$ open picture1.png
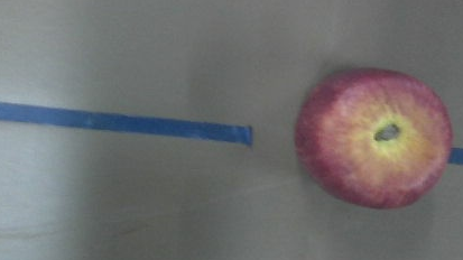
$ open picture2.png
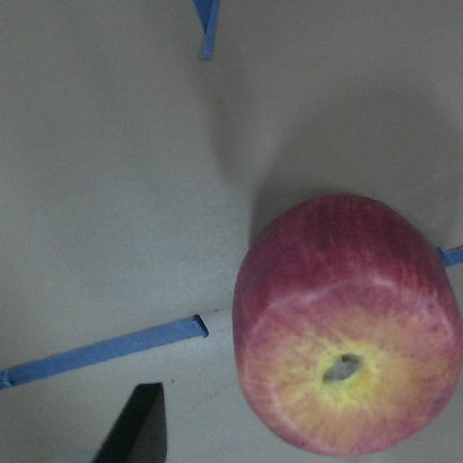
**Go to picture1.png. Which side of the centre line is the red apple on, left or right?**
right

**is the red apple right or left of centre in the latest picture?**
right

